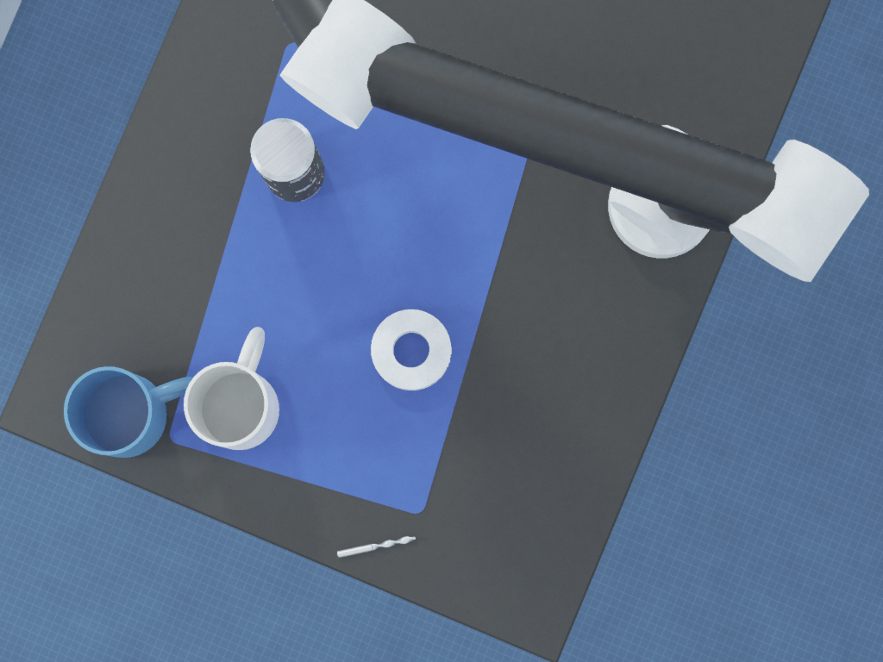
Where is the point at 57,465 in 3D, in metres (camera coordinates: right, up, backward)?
(-0.452, -0.159, -2.735)

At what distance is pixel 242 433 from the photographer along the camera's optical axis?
2028mm

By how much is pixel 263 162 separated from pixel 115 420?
0.925 feet

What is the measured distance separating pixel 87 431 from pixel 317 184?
0.294 m

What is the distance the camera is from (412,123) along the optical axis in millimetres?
2052

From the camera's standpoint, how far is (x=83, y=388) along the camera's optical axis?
6.503ft

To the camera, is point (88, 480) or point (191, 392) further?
point (88, 480)

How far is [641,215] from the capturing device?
1891 mm

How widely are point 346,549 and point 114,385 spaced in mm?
249

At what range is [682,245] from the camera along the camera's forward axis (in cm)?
191.7

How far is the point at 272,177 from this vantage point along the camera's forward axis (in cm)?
191.7

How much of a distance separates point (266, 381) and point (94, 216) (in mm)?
213

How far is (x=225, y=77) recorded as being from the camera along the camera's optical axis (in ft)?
6.754

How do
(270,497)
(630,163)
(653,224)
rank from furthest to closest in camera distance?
(270,497) > (653,224) > (630,163)

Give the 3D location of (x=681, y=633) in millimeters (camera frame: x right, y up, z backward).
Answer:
(280, -353, -2706)

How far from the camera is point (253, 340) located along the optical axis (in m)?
1.949

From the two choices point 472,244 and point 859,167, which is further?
point 859,167
